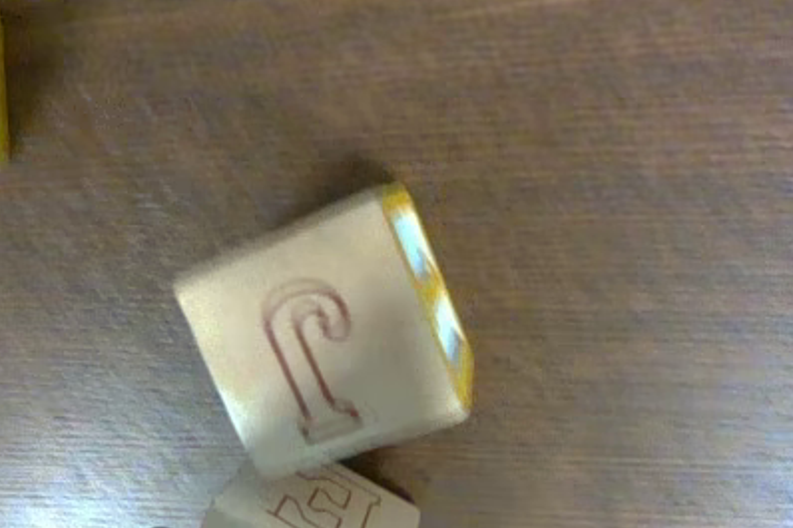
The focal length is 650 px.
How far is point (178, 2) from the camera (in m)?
0.109
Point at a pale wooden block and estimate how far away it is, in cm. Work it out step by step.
Position in the image: (321, 311)
Opposite edges: (286, 230), (373, 444)
Span in the image = √((373 − 286)² + (444 − 230)²) = 231 px
Real span ≈ 3.0 cm
Distance = focal length × real span ÷ span in the image = 650 × 3.0 ÷ 231 = 8.4 cm
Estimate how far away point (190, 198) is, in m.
0.117
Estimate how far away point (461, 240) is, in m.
0.106
